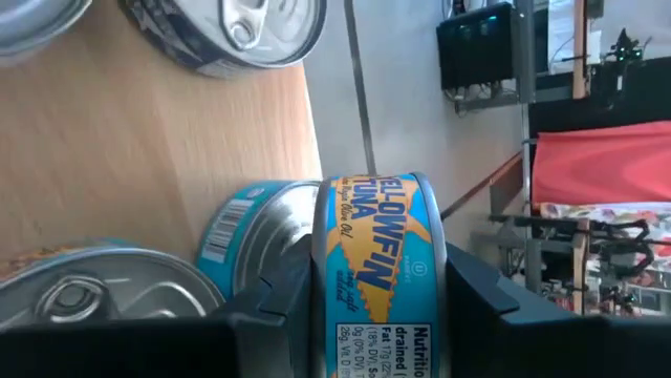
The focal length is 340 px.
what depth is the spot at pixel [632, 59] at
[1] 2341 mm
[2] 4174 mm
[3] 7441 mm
1
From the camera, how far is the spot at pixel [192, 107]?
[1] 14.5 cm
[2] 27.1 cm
1
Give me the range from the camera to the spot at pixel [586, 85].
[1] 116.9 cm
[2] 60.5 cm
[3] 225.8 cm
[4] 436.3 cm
3
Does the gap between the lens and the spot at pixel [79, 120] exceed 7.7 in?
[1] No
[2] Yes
1
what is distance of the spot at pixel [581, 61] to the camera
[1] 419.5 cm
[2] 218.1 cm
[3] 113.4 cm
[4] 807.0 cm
2
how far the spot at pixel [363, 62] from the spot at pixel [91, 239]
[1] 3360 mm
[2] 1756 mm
2
